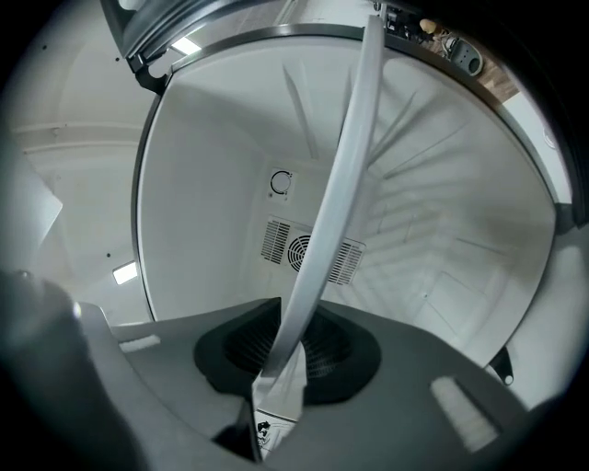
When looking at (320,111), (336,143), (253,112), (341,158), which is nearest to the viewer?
(341,158)

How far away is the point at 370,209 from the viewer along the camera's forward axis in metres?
0.234

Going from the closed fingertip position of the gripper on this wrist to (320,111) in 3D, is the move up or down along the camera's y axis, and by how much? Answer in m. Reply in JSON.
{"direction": "up", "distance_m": 0.158}

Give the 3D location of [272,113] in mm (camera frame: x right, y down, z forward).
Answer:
(-21, -121, 115)

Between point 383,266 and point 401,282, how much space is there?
0.059m

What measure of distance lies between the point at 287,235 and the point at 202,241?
6.07 inches

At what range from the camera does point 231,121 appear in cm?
13.9

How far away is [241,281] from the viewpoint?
31.6 centimetres

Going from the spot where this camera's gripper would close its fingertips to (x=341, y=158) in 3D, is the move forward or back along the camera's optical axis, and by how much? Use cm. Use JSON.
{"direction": "back", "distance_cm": 4.6}

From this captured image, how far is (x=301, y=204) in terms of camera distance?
0.260m

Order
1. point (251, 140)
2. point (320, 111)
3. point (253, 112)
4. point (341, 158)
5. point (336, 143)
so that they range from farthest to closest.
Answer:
point (251, 140)
point (336, 143)
point (253, 112)
point (320, 111)
point (341, 158)

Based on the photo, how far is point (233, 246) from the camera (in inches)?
10.20

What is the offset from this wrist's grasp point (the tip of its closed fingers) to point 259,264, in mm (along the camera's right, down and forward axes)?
(-69, 18, 196)

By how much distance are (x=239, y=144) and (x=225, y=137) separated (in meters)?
0.032

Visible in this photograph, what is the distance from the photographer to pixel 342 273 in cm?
26.4

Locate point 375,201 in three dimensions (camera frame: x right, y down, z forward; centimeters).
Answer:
(14.9, -5.8, 22.8)

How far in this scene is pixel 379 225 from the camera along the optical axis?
23.4cm

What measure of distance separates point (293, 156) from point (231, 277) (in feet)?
0.898

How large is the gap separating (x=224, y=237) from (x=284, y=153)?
0.601 ft

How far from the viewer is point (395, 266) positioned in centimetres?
23.5

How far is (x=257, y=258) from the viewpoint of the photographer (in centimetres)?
30.1

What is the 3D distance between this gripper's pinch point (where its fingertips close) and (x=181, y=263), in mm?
152

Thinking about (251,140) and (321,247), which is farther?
(251,140)

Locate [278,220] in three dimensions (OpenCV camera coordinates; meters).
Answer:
(-0.031, -0.025, 0.276)

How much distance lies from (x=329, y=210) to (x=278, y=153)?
0.218 m

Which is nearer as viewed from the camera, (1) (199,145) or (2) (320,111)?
(2) (320,111)

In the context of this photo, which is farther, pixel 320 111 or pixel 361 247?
pixel 361 247
